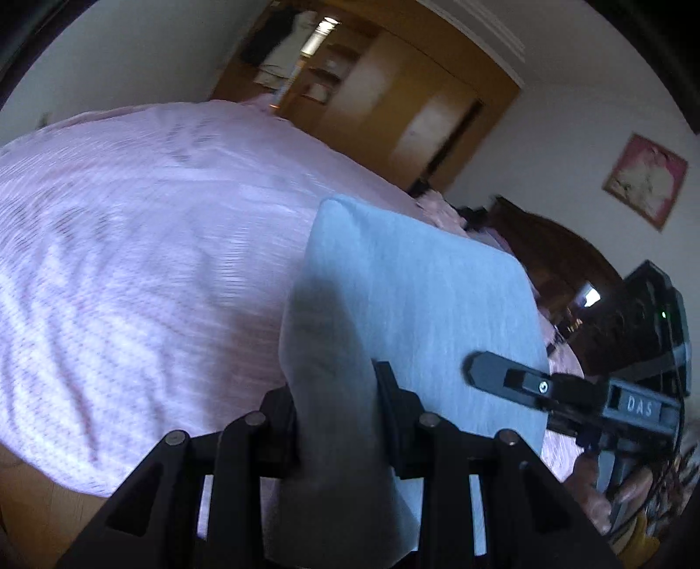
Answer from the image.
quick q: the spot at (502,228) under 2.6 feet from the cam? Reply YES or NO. NO.
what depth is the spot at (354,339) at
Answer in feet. Approx. 0.4 feet.
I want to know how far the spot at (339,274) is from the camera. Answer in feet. Approx. 0.5 feet.
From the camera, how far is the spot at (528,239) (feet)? Approx. 4.7 feet.
